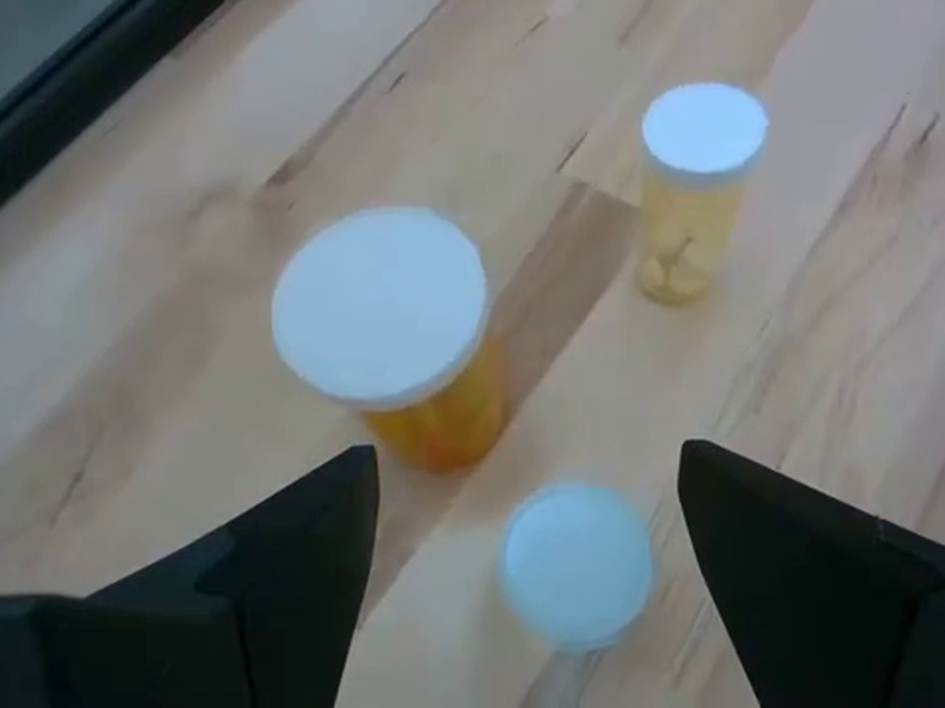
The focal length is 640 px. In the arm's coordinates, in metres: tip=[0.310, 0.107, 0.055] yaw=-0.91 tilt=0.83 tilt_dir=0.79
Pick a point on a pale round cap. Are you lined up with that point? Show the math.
Pale round cap: at (575, 563)
Going straight down, the gripper lands at: (527, 480)
Error right in the image ≈ 0.008 m
Error up in the image ≈ -0.015 m
Image right, in the arm's axes = (cos(yaw), sin(yaw)) = (cos(-0.91), sin(-0.91)) = (0.614, -0.790)
Image up, in the arm's axes = (-sin(yaw), cos(yaw)) = (0.790, 0.614)
Move = error right * image right + error up * image up = 0.008 * (0.614, -0.790) + (-0.015) * (0.790, 0.614) = (-0.007, -0.016) m
New position = tip + move = (0.310, 0.107) + (-0.007, -0.016) = (0.303, 0.091) m
Length of the move = sqrt((-0.007)^2 + (-0.016)^2) = 0.017 m
Lined up (within 0.02 m)? 0.017 < 0.02, so yes
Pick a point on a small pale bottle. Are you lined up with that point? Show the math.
Small pale bottle: at (703, 160)
Going straight down, the gripper lands at: (527, 480)
Error right in the image ≈ 0.041 m
Error up in the image ≈ 0.068 m
Image right, in the arm's axes = (cos(yaw), sin(yaw)) = (cos(-0.91), sin(-0.91)) = (0.614, -0.790)
Image up, in the arm's axes = (-sin(yaw), cos(yaw)) = (0.790, 0.614)
Move = error right * image right + error up * image up = 0.041 * (0.614, -0.790) + 0.068 * (0.790, 0.614) = (0.079, 0.009) m
New position = tip + move = (0.310, 0.107) + (0.079, 0.009) = (0.389, 0.116) m
Length of the move = sqrt(0.079^2 + 0.009^2) = 0.080 m
Lined up (within 0.02 m)? 0.080 >= 0.02, so no
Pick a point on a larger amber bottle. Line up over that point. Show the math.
Larger amber bottle: at (382, 323)
Going straight down, the gripper lands at: (527, 480)
Error right in the image ≈ -0.027 m
Error up in the image ≈ 0.032 m
Image right, in the arm's axes = (cos(yaw), sin(yaw)) = (cos(-0.91), sin(-0.91)) = (0.614, -0.790)
Image up, in the arm's axes = (-sin(yaw), cos(yaw)) = (0.790, 0.614)
Move = error right * image right + error up * image up = -0.027 * (0.614, -0.790) + 0.032 * (0.790, 0.614) = (0.009, 0.041) m
New position = tip + move = (0.310, 0.107) + (0.009, 0.041) = (0.319, 0.148) m
Length of the move = sqrt(0.009^2 + 0.041^2) = 0.042 m
Lined up already (within 0.02 m)? 0.042 >= 0.02, so no
